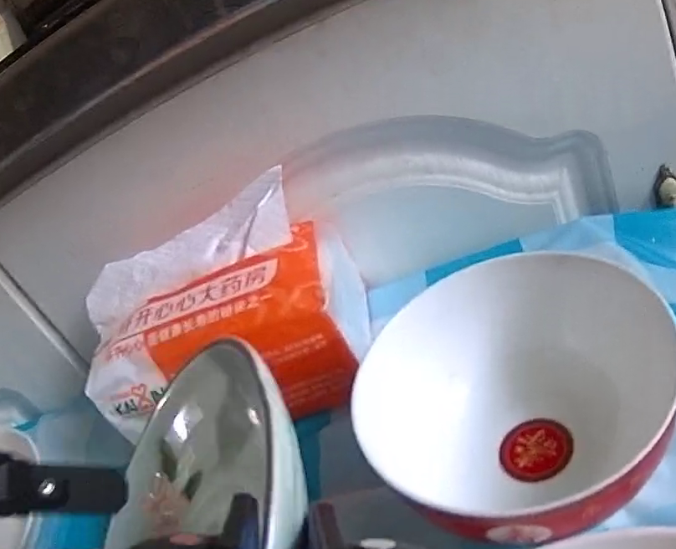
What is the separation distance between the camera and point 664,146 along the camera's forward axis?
32.8cm

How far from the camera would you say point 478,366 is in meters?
0.246

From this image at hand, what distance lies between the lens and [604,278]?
22.0cm

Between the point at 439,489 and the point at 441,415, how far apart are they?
32 mm

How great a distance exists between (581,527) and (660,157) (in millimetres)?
252

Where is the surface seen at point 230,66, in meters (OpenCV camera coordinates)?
(-0.051, -0.104, 0.295)

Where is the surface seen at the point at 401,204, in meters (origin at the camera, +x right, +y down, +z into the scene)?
(0.035, -0.039, 0.342)

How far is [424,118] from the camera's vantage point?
0.318m

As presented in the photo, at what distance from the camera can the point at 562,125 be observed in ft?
1.055

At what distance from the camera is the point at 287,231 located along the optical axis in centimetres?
28.9

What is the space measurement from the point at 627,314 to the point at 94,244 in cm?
28.4

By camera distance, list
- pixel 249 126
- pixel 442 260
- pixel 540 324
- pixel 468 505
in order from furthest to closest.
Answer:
pixel 442 260 > pixel 249 126 > pixel 540 324 > pixel 468 505

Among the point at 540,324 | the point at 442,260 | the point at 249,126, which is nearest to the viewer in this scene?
the point at 540,324

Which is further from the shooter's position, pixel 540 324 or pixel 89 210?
pixel 89 210

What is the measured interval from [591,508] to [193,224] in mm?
258

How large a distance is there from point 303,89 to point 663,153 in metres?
0.210

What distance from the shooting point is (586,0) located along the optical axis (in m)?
0.282

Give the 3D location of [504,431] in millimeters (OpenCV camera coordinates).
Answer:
(67, 61, 239)

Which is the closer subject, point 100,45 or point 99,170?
point 100,45

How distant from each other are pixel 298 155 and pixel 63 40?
134mm

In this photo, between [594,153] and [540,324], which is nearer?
[540,324]

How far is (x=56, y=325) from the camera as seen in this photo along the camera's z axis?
376mm

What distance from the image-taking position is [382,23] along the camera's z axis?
0.945 ft
